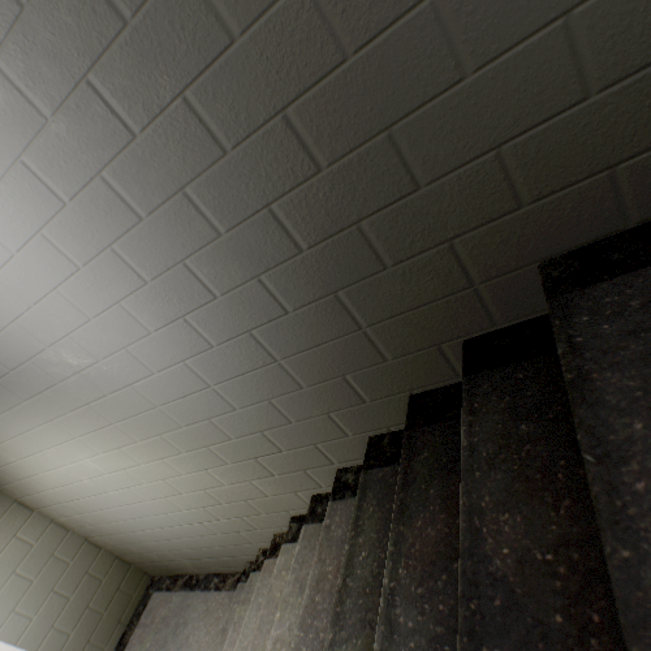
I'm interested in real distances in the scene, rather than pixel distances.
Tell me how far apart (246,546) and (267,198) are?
2.68 meters

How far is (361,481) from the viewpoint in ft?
5.39

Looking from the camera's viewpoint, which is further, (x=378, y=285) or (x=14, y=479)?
(x=14, y=479)

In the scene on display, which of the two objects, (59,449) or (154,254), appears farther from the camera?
(59,449)

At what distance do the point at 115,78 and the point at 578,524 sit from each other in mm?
1452

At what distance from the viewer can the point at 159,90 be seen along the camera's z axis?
109 centimetres

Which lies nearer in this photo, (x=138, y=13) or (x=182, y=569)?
(x=138, y=13)

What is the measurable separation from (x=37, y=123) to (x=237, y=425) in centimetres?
135

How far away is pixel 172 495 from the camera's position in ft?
8.95

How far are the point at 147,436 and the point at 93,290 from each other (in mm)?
975

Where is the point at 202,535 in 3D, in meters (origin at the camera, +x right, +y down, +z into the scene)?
(-0.88, 1.53, 3.08)

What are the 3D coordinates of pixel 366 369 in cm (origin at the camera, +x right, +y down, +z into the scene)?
(16, 16, 154)

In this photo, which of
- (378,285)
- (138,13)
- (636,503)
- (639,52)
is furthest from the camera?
(378,285)

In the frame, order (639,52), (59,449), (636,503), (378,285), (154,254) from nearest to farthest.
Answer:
(636,503) → (639,52) → (378,285) → (154,254) → (59,449)

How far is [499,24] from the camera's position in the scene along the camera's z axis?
0.81 m

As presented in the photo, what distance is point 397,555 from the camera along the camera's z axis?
1.12m

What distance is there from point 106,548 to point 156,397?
2.73 m

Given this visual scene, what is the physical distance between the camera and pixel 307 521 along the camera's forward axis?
2148 millimetres

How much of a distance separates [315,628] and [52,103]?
186cm

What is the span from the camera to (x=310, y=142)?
1064mm

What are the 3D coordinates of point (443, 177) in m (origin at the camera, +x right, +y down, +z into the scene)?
(0.30, -0.37, 1.03)

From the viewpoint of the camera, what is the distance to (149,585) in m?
4.03

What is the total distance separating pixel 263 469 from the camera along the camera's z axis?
222cm
